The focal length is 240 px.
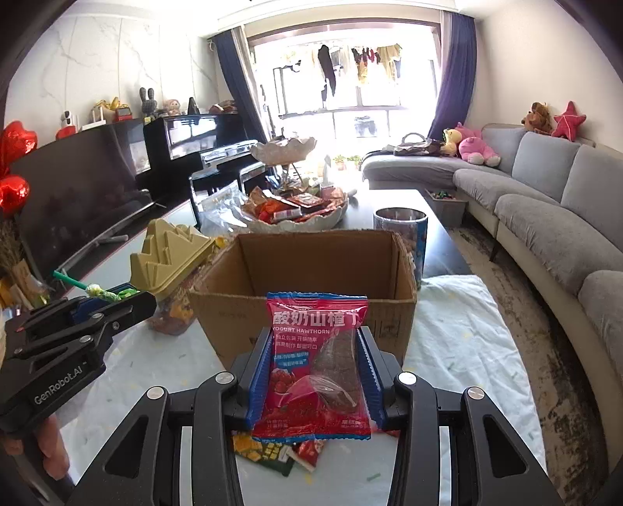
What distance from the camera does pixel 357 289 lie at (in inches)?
13.99

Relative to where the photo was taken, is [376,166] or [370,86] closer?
[376,166]

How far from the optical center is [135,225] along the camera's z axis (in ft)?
4.038

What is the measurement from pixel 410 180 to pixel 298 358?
1900mm

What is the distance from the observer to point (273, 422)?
85mm

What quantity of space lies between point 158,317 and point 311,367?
0.394m

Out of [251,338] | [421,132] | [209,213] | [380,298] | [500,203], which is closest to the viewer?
[251,338]

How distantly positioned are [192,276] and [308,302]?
0.378 meters

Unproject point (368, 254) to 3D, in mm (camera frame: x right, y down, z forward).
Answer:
(73, -19, 322)

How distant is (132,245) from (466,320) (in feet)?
4.943

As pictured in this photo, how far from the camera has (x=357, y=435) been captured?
80 millimetres

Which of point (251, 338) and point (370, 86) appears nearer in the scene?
point (251, 338)

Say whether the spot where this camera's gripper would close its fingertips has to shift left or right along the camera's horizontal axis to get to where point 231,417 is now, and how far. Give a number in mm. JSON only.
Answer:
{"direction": "left", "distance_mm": 27}

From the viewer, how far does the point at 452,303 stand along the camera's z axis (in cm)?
37.0

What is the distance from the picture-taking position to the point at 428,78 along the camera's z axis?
7.636ft

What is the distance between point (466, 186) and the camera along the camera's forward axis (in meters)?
1.305

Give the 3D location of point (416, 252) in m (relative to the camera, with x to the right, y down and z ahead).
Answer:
(0.168, -0.027, 0.373)

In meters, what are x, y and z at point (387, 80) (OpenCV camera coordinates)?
(1.002, -2.594, 2.454)

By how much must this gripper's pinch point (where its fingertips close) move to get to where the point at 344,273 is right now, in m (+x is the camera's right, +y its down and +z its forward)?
(0.041, -0.029, 0.216)

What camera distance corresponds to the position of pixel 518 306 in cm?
79.0

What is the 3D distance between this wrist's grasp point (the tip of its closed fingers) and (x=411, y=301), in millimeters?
94

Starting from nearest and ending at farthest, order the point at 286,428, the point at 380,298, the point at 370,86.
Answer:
1. the point at 286,428
2. the point at 380,298
3. the point at 370,86

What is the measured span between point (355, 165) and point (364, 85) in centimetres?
135.1

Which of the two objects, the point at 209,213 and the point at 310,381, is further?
the point at 209,213

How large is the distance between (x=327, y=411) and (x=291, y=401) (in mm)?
15

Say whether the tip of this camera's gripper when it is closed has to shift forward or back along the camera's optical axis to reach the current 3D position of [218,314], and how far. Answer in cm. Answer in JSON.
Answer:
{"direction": "forward", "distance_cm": 10.2}

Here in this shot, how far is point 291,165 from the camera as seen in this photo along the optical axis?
68.8cm
